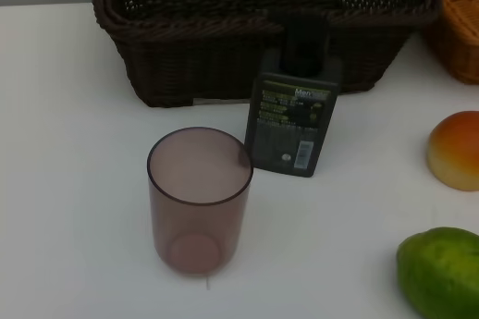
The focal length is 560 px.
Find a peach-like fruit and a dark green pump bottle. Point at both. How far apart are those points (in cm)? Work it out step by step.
Peach-like fruit: at (454, 151), depth ≈ 46.5 cm
Dark green pump bottle: at (295, 116), depth ≈ 43.1 cm
Difference across the image ≈ 13.8 cm
Depth difference = 46.5 − 43.1 = 3.4 cm
Total distance = √(difference across the image² + depth difference²) = √(13.8² + 3.4²) = 14.2 cm
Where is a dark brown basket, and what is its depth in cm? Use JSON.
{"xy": [191, 50], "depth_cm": 46.7}
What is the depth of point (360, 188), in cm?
48.3
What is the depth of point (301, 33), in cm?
39.5
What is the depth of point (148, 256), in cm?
42.9
